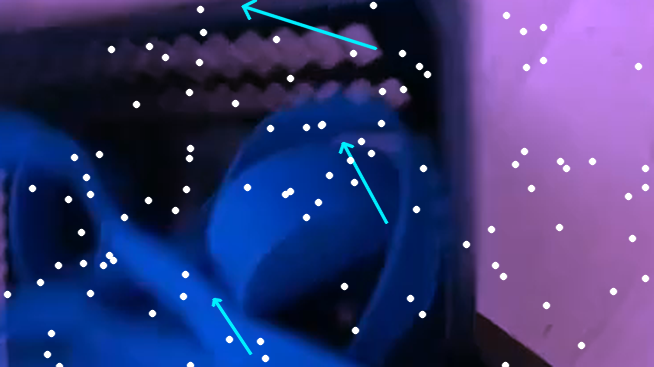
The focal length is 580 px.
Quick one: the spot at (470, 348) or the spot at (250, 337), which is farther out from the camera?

The spot at (250, 337) is more distant.

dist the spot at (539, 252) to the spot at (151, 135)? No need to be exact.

About 0.11 m apart.

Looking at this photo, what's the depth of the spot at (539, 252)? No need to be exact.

Roughly 0.14 m.

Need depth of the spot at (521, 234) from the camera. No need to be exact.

Approximately 0.14 m.

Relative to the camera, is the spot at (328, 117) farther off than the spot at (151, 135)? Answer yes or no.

No.

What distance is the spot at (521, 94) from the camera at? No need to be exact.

Depth: 0.14 m.

